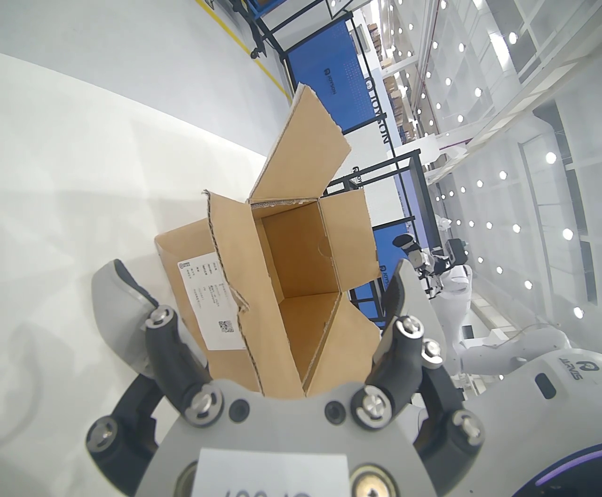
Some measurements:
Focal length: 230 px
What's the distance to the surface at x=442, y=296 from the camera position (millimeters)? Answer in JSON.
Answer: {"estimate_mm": 673}
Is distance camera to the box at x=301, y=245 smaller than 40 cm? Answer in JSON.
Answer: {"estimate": false}
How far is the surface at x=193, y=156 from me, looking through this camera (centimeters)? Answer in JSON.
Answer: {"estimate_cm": 40.7}
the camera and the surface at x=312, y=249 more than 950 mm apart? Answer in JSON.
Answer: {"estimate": false}
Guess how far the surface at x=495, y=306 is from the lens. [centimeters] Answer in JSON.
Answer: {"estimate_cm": 481.5}
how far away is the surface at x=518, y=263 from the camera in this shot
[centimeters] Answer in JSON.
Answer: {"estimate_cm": 431.8}
